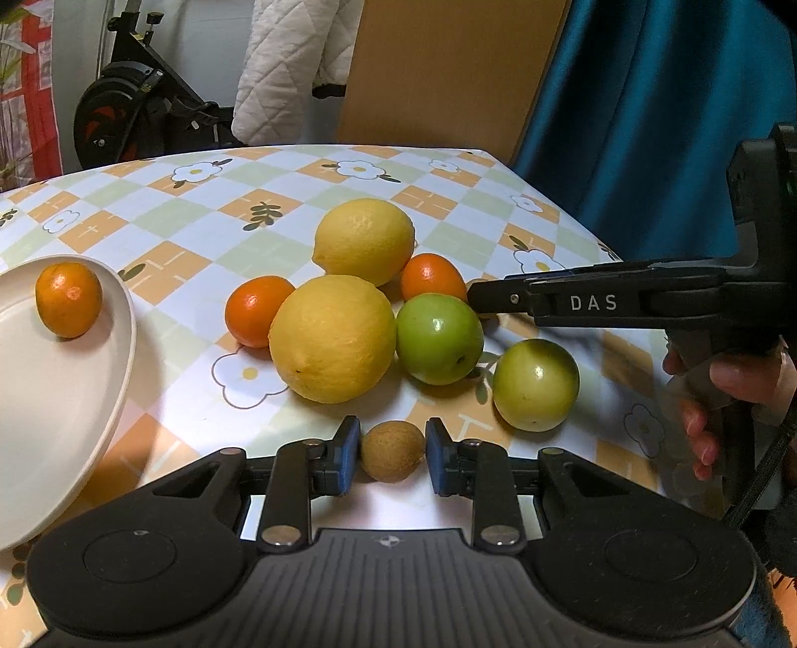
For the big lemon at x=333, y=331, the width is 6 centimetres.
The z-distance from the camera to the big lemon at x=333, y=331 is 15 centimetres.
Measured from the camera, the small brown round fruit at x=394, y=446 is 14 centimetres away.
